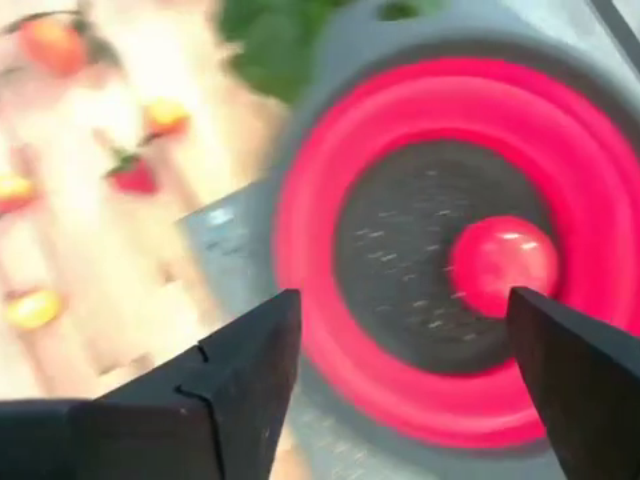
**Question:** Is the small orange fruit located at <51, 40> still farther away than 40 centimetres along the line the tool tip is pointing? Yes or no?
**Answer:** No.

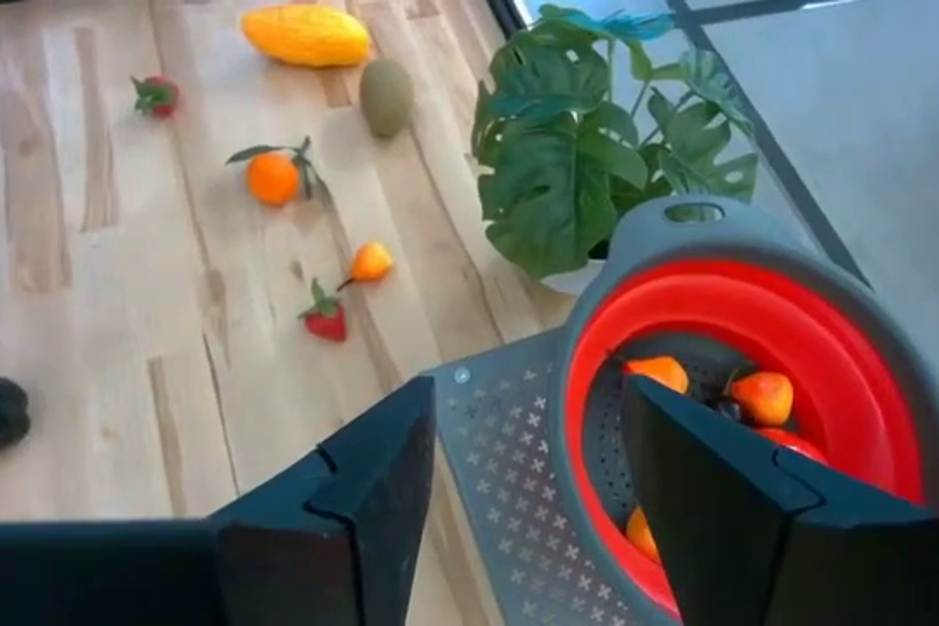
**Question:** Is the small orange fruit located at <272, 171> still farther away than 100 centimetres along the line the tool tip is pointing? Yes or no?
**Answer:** No.

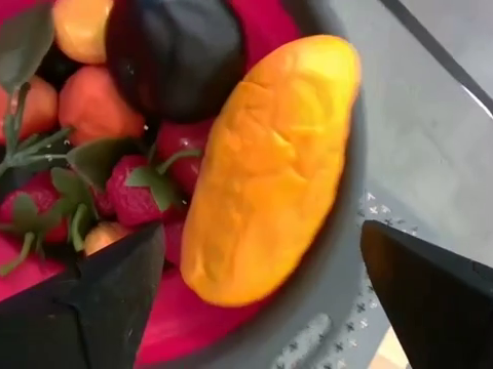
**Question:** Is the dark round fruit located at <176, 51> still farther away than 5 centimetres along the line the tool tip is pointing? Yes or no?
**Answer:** No.

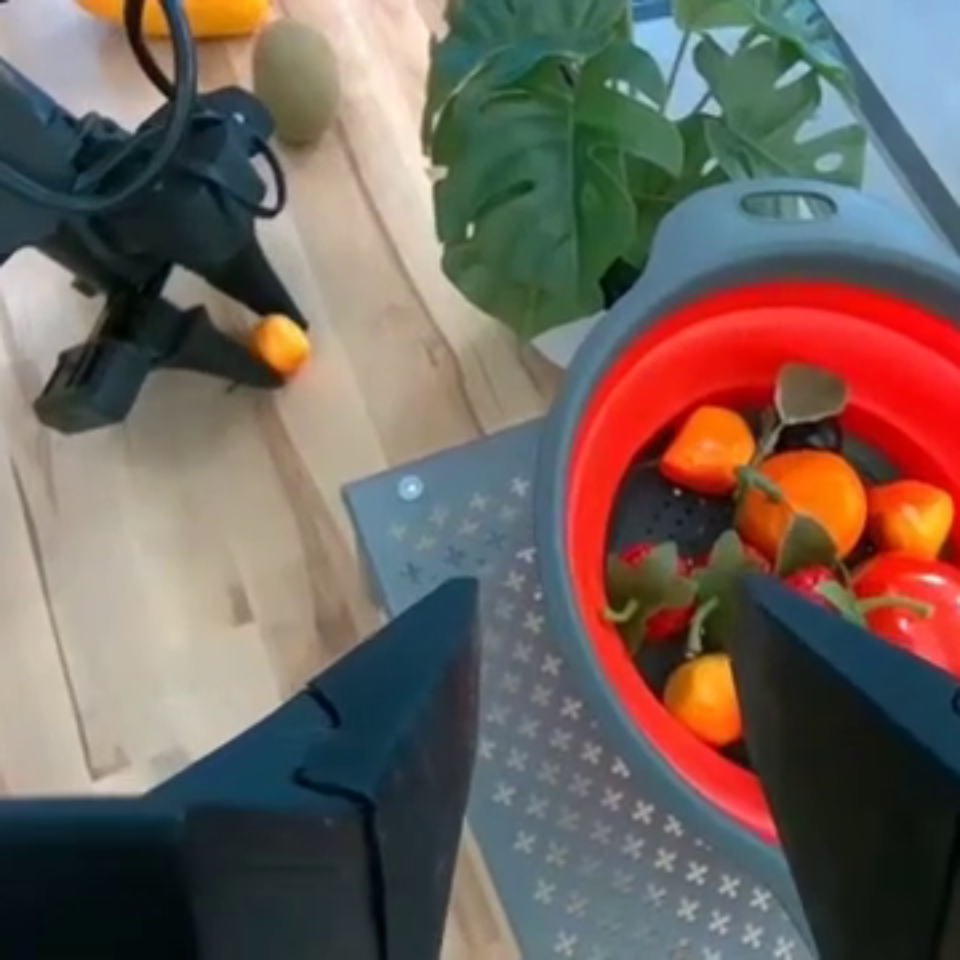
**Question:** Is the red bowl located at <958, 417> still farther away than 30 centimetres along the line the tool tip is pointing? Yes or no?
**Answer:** No.

